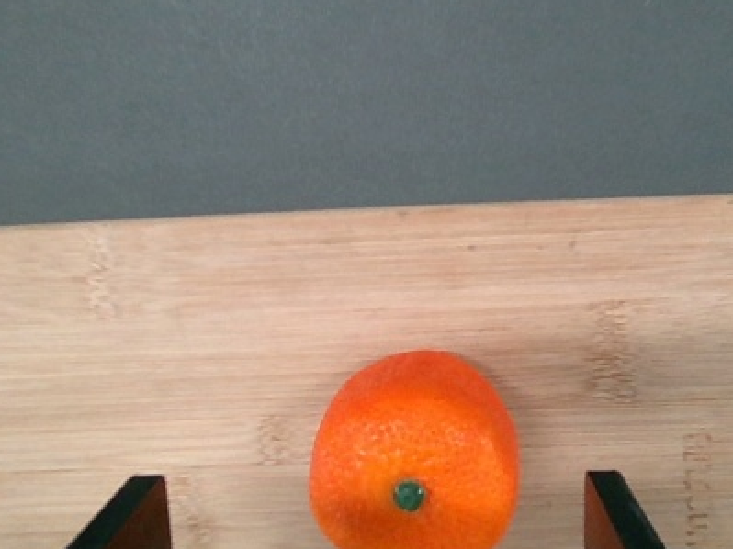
(1) Depth estimate for the spot at pixel <13, 234>, please. Tell me briefly.
Solution: Its depth is about 0.268 m.
(2) Which of the spot at pixel <495, 526> and the spot at pixel <546, 467> is at the front, depth-wise? Tell me briefly.
Solution: The spot at pixel <495, 526> is in front.
(3) Camera-to-spot at pixel <548, 32> range? Tell me briefly.
Solution: Around 0.249 m.
(4) Tell me the distance from the viewpoint to the spot at pixel <434, 533>. Tell me briefly.
Solution: That's 0.206 m.
(5) Is the spot at pixel <223, 175> or is the spot at pixel <138, 513> the farther one from the camera? Tell me briefly.
Solution: The spot at pixel <223, 175> is further away.
(6) what's the real distance the spot at pixel <434, 533> to the spot at pixel <223, 175>
Tell me briefly.
Solution: Around 0.147 m.
